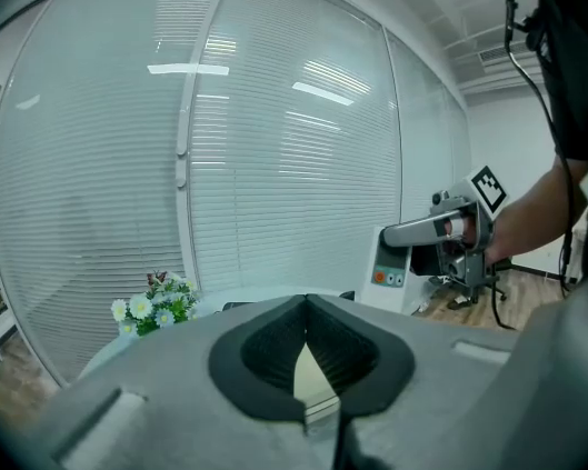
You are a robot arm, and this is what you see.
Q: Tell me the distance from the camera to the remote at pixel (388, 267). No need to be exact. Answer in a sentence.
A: The camera is 186 mm from the remote at pixel (388, 267).
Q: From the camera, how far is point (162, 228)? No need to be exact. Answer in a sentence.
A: I'd estimate 468 mm.
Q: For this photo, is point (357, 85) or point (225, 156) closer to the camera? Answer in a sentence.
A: Point (225, 156) is nearer the lens.
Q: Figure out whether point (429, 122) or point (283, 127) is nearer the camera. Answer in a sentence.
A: I'd say point (283, 127).
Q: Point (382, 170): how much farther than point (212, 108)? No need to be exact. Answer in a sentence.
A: Point (382, 170) is 346 mm farther back.
